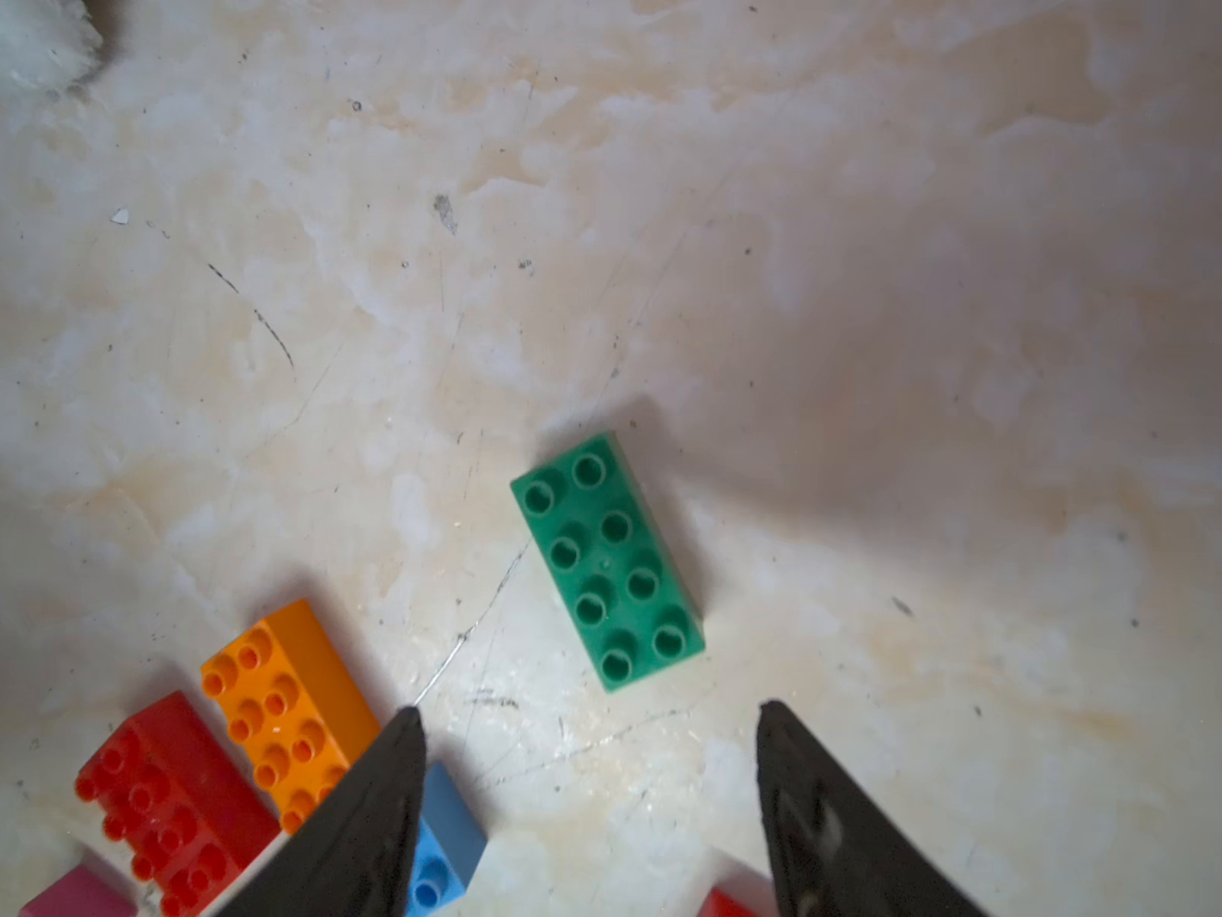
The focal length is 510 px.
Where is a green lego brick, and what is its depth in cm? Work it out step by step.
Position in the image: (581, 504)
Edges: (559, 456), (658, 670)
Size in pixels = √((658 - 559)² + (670 - 456)²) = 236 px
Physical size ≈ 6.4 cm
Distance = focal length × physical size / size in pixels = 510 × 6.4 / 236 = 13.8 cm
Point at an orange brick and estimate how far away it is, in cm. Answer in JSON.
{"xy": [281, 685], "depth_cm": 16.6}
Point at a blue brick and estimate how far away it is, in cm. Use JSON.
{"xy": [454, 842], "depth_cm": 16.7}
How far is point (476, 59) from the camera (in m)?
0.169
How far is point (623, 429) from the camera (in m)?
0.166
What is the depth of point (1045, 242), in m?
0.145
